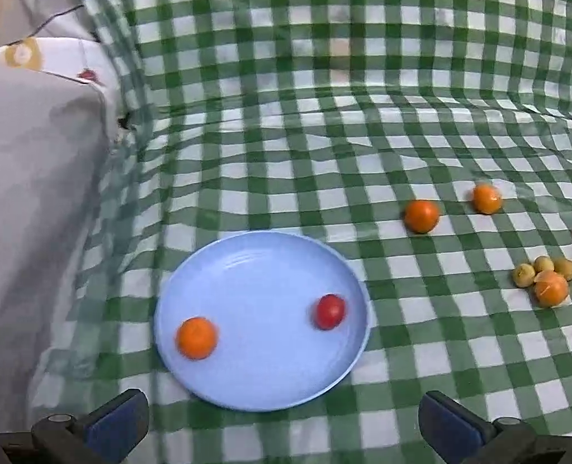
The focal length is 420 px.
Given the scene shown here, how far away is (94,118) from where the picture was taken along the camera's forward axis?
0.52 meters

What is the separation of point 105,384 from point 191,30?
0.52 m

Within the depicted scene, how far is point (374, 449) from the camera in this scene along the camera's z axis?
0.971ft

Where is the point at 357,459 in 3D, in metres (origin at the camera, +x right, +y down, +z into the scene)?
(0.057, 0.179, 0.291)

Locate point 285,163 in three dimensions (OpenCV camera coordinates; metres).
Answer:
(-0.001, -0.091, 0.550)

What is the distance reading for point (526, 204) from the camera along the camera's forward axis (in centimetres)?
49.4

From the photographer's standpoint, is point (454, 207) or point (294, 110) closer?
point (454, 207)

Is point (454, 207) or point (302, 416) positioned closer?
point (302, 416)

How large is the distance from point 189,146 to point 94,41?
24.3cm

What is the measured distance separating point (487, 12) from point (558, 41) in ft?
0.53

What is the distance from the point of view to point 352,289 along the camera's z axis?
1.277ft

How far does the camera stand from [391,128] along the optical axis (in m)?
0.60

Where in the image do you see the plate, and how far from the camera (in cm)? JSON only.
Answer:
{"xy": [242, 396], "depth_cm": 32.6}

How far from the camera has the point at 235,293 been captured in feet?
1.32

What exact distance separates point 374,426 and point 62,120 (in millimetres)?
478

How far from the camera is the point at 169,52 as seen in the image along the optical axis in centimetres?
60.1

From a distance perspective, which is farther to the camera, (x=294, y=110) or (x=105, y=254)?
(x=294, y=110)

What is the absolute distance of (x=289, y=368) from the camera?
0.35 metres
